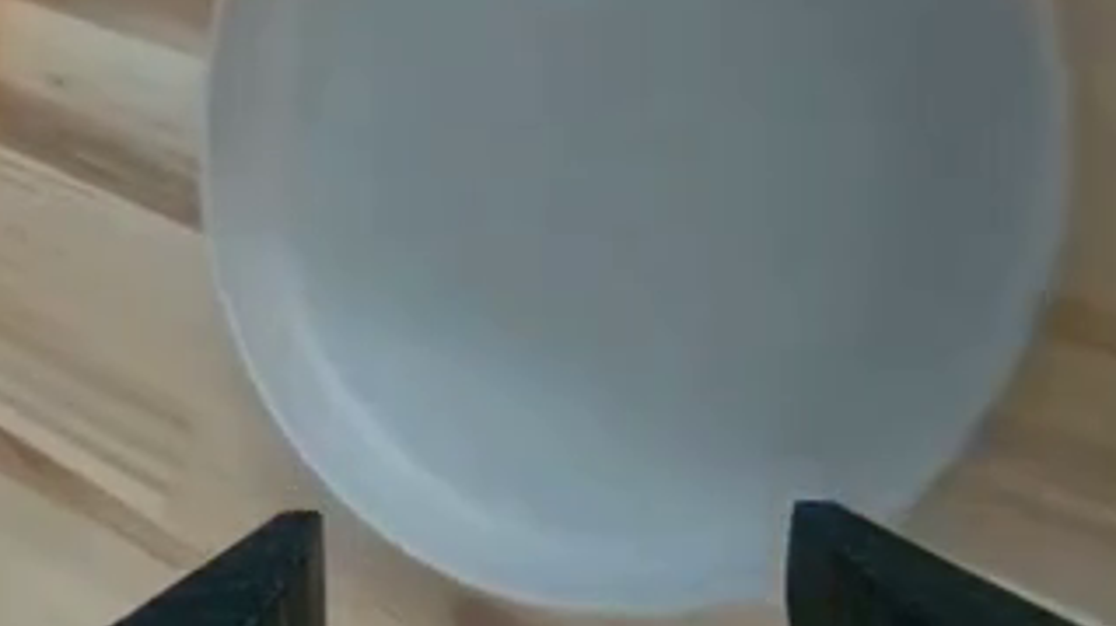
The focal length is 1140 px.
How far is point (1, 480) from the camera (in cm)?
37.1
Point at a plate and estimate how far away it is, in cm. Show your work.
Pixel: (634, 99)
Edges: (208, 171), (1065, 171)
Span in the image = 1065 − 208 = 857 px
Physical span ≈ 19.0 cm
Depth = focal length × physical span / span in the image = 1140 × 19.0 / 857 = 25.3 cm
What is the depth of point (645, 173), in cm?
23.9
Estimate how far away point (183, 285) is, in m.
0.315
